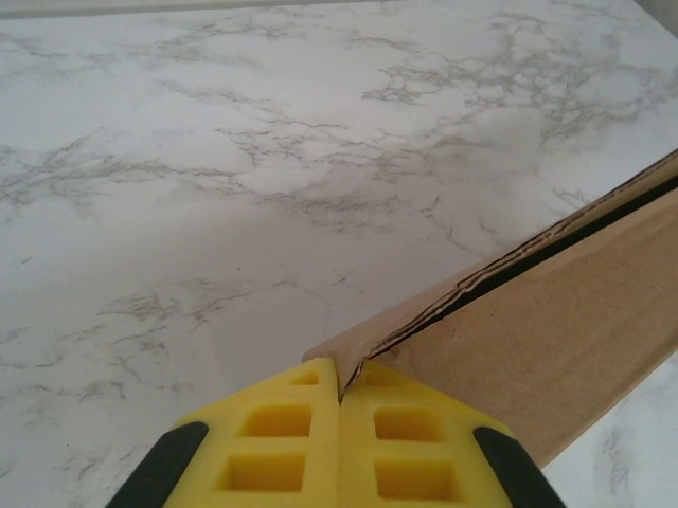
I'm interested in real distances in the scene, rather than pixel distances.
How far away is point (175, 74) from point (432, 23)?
32.9 centimetres

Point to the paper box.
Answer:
(551, 319)

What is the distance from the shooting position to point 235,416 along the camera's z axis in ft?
0.219

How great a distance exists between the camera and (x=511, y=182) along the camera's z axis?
40.3 cm

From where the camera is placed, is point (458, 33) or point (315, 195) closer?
point (315, 195)

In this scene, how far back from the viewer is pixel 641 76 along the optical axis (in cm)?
55.0

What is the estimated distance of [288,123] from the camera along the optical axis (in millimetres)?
391

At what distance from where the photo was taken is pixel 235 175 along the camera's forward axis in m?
0.349

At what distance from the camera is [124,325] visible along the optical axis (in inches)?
10.66

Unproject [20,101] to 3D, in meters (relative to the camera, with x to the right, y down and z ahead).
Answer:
(-0.270, -0.129, 0.350)

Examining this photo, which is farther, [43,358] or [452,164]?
[452,164]

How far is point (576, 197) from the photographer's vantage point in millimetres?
409

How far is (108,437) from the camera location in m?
0.237

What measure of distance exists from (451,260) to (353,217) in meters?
0.089

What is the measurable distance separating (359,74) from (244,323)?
30.3cm

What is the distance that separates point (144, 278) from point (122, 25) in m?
0.296

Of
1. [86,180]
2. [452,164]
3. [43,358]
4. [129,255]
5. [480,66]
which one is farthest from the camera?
[480,66]

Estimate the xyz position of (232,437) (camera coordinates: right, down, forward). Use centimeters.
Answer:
(-1.6, 2.8, 6.2)
